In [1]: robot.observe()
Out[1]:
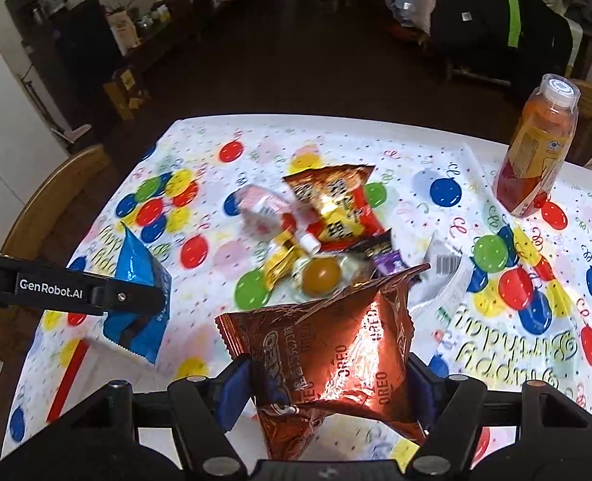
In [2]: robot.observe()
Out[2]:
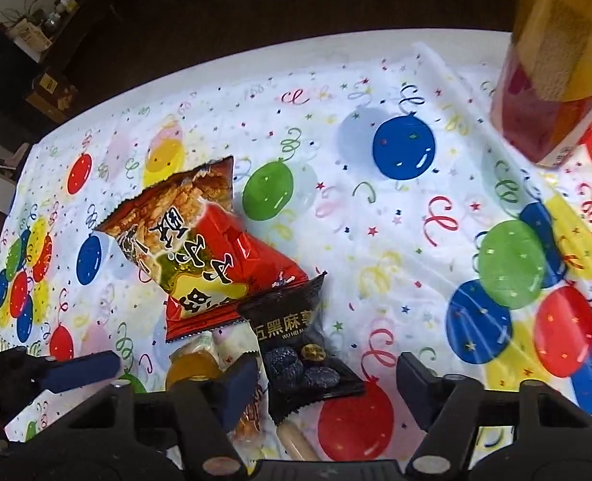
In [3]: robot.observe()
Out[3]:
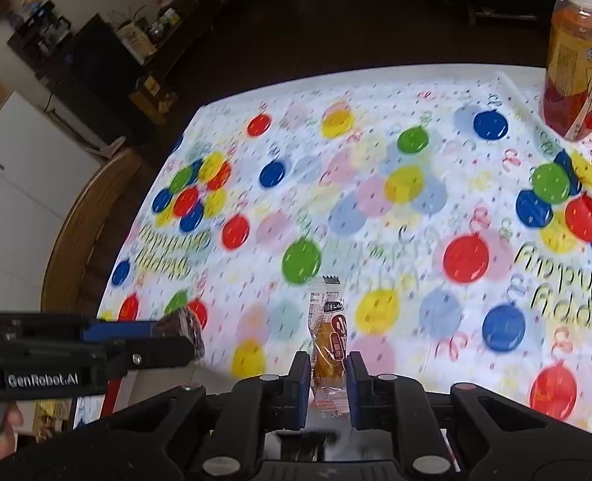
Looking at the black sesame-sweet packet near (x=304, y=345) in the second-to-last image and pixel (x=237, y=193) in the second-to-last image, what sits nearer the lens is the black sesame-sweet packet near (x=304, y=345) in the second-to-last image.
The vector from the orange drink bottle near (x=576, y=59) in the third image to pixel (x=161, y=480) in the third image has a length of 396 millimeters.
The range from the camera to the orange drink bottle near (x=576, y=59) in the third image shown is 225 millimeters.
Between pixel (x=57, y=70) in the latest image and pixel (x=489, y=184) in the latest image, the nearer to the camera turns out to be pixel (x=489, y=184) in the latest image.
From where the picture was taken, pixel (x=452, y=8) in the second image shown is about 1152 millimeters away.
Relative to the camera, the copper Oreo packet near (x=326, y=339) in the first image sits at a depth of 118 millimeters.
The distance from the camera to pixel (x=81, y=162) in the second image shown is 338 millimeters.
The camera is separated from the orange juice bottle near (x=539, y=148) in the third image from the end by 307 millimeters.
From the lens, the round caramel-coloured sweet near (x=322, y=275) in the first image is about 367 millimeters away.
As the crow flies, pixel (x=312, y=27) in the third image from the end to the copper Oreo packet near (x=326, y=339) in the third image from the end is 2879 millimeters.
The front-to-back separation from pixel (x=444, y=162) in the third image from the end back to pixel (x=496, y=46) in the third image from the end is 868 millimeters.
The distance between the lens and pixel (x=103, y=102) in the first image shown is 1982 millimeters.
